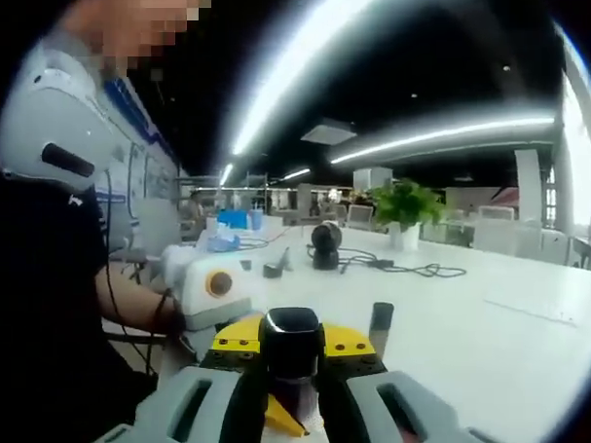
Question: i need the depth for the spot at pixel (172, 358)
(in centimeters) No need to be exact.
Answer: Estimated at 19 centimeters.

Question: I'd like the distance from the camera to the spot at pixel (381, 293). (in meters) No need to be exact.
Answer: The camera is 0.41 meters from the spot at pixel (381, 293).

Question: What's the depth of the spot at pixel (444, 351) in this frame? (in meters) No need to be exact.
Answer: Approximately 0.18 meters.

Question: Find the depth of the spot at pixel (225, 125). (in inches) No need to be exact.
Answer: It's roughly 140 inches from the lens.

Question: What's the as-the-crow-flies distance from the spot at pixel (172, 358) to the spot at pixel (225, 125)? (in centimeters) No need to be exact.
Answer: ~414 centimeters

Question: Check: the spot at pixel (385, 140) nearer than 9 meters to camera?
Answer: yes

